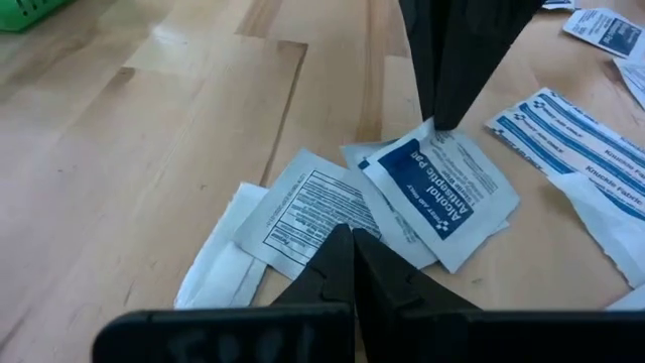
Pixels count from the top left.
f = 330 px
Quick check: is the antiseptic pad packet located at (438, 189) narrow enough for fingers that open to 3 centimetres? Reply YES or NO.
NO
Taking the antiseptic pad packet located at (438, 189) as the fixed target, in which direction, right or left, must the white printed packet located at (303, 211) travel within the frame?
Right
